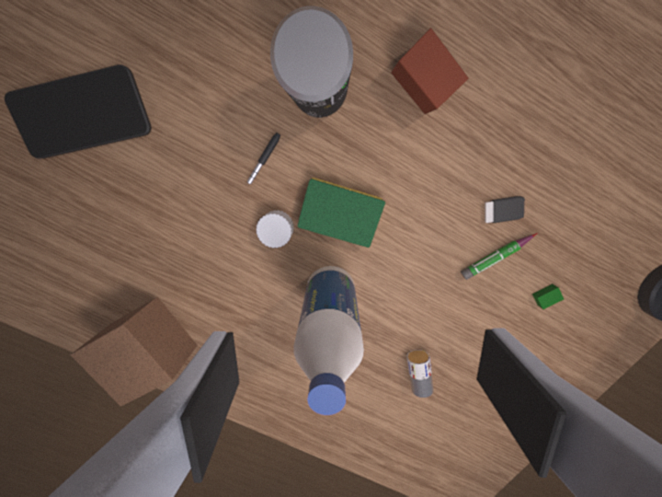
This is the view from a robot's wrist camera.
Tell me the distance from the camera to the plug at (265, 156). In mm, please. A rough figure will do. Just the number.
363
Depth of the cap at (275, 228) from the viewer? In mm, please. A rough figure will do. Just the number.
374
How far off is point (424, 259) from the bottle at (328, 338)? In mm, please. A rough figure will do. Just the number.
204
